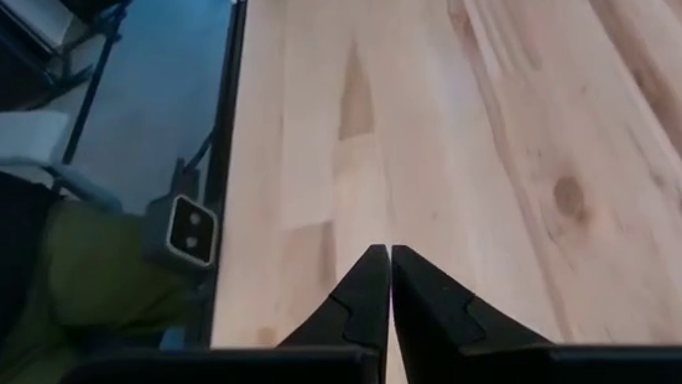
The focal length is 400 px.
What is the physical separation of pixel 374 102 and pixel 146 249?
0.660 feet

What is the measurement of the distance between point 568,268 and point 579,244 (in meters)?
0.016

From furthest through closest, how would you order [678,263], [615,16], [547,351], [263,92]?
[263,92] → [615,16] → [678,263] → [547,351]

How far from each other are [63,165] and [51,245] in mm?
224

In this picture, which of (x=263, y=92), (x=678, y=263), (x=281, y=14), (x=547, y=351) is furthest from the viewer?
(x=281, y=14)

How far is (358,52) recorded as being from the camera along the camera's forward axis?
0.365 meters

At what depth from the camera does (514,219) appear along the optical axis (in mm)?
245

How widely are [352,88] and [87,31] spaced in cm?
283.1

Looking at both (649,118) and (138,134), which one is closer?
(649,118)

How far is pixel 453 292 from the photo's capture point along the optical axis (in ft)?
0.246

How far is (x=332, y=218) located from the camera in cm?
29.1

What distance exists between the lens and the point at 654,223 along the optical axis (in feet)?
0.712

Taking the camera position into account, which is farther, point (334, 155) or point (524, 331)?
point (334, 155)

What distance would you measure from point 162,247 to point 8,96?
2626 millimetres

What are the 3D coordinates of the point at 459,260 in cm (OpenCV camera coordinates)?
(7.3, 4.2, 24.5)

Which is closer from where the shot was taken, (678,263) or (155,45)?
(678,263)

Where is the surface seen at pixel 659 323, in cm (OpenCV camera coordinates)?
(16.0, 6.6, 19.5)

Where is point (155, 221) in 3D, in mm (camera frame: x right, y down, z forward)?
(-125, 20, 274)

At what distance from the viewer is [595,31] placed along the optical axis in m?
0.288

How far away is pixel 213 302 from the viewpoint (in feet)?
0.957

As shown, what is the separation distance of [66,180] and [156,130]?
1040 millimetres

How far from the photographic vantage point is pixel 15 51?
2093mm

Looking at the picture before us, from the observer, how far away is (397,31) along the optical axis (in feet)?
1.183
